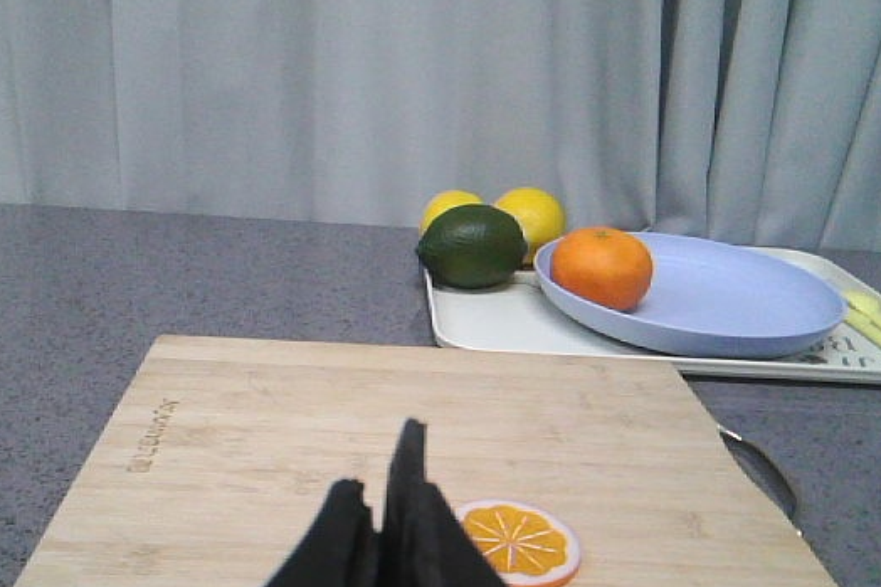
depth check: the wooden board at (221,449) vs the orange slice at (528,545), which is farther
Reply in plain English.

In this photo, of the wooden board at (221,449) and the orange slice at (528,545), the more distant one is the wooden board.

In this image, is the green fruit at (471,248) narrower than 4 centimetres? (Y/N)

N.

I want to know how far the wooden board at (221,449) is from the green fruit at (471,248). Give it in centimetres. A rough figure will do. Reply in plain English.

The distance from the wooden board at (221,449) to the green fruit at (471,248) is 30 centimetres.

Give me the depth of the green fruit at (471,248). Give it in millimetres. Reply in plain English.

The camera sees the green fruit at (471,248) at a depth of 640 millimetres.

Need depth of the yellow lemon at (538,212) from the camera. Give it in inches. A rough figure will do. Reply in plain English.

The distance between the lens and the yellow lemon at (538,212) is 28 inches.

